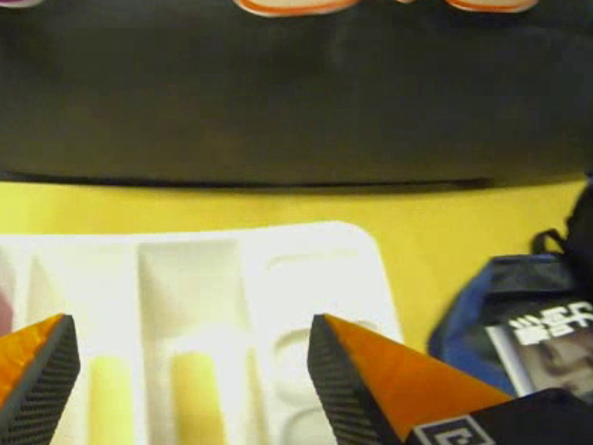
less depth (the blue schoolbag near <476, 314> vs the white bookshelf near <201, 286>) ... the white bookshelf
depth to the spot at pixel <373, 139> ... 0.52 m
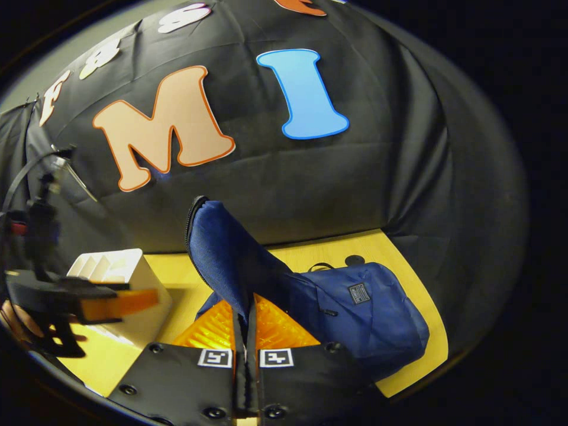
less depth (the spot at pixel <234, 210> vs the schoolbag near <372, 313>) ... the schoolbag near <372, 313>
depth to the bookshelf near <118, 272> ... 0.28 m
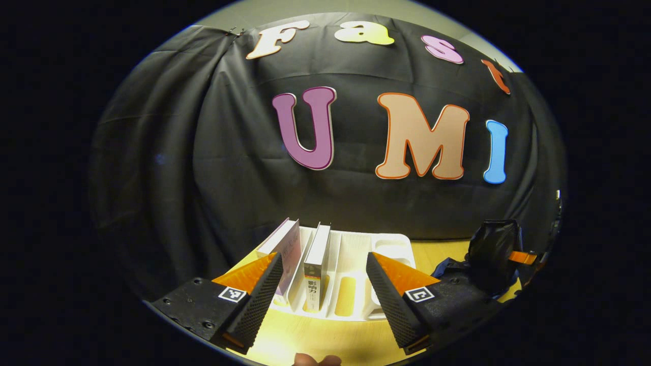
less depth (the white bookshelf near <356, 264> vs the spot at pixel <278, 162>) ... the white bookshelf near <356, 264>
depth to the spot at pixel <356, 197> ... 0.53 m
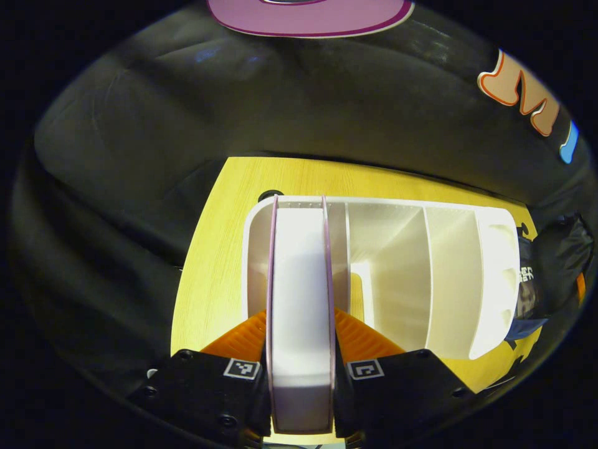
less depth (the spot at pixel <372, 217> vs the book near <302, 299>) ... the book near <302, 299>
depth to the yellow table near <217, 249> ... 0.33 m
